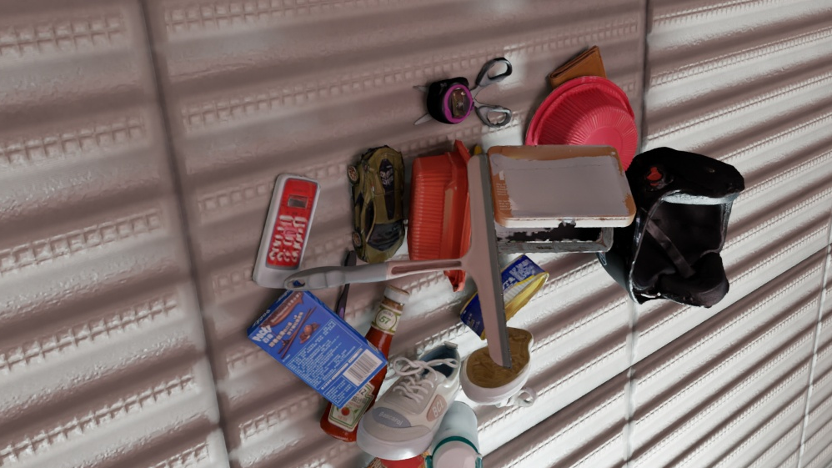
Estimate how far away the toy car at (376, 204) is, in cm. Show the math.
Edges: (375, 147), (383, 261)
Real span ≈ 14.5 cm
Apparent span = √((383 − 375)² + (261 − 147)²) = 114 px
Focal length ≈ 760 px
Distance from the camera = focal length × real span / apparent span = 760 × 14.5 / 114 = 96.7 cm
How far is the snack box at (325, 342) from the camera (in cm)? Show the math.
Edges: (269, 306), (363, 385)
Real span ≈ 14.9 cm
Apparent span = √((363 − 269)² + (385 − 306)²) = 123 px
Distance from the camera = focal length × real span / apparent span = 760 × 14.9 / 123 = 92.1 cm
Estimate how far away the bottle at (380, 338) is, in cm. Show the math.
Edges: (407, 291), (334, 437)
Real span ≈ 21.4 cm
Apparent span = √((407 − 334)² + (437 − 291)²) = 163 px
Distance from the camera = focal length × real span / apparent span = 760 × 21.4 / 163 = 99.8 cm
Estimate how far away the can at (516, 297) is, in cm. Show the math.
Edges: (468, 327), (538, 265)
Real span ≈ 13.8 cm
Apparent span = √((538 − 468)² + (327 − 265)²) = 94 px
Distance from the camera = focal length × real span / apparent span = 760 × 13.8 / 94 = 111.6 cm
